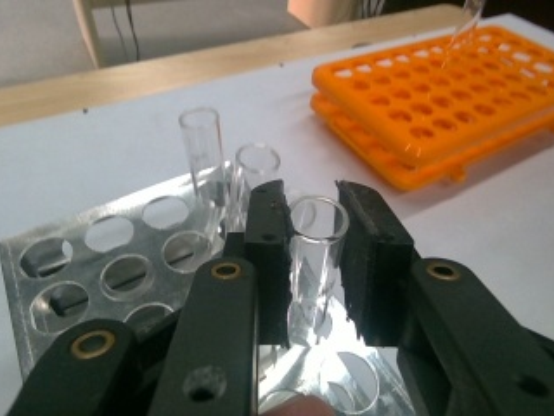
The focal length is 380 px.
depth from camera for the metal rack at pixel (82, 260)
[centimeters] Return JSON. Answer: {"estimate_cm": 13.8}
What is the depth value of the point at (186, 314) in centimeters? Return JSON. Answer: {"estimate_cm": 6.2}
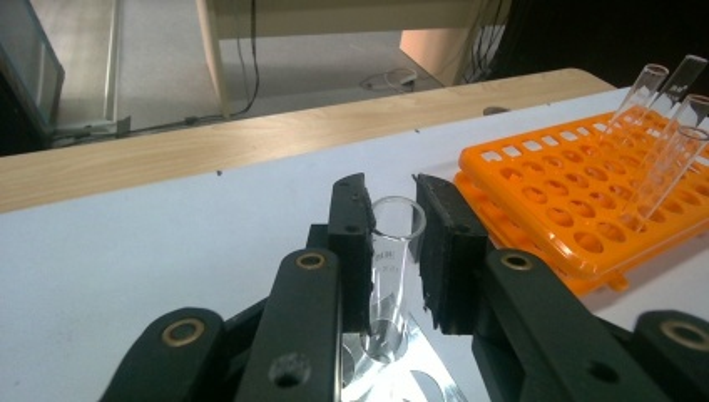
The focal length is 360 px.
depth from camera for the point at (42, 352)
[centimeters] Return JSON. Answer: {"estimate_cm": 19.0}
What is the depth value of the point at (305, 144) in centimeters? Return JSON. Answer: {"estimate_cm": 37.6}
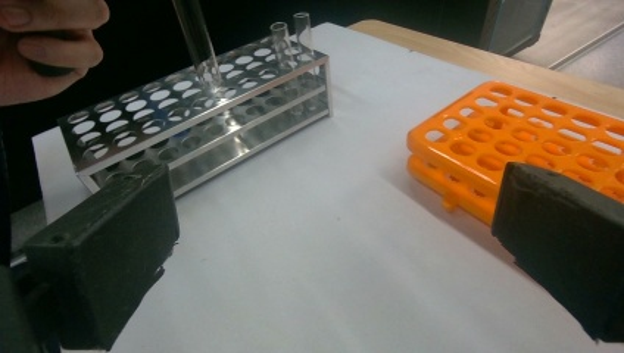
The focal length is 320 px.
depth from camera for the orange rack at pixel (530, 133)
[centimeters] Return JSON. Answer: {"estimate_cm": 24.3}
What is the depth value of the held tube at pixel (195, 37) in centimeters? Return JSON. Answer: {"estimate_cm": 27.1}
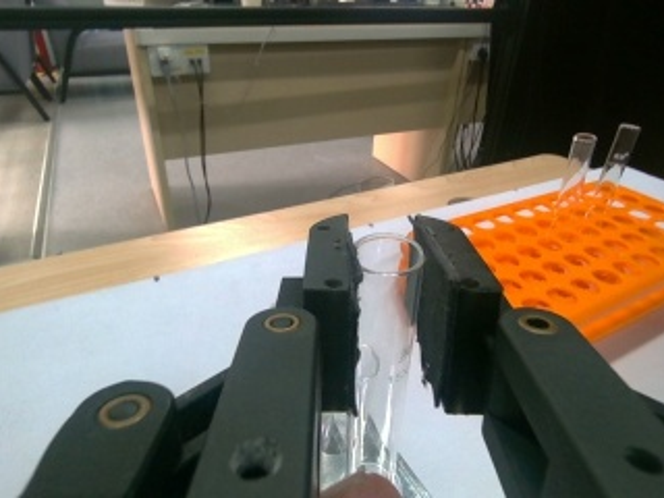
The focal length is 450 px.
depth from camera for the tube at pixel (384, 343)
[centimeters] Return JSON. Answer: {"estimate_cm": 9.5}
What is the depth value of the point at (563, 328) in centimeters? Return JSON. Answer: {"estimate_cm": 7.3}
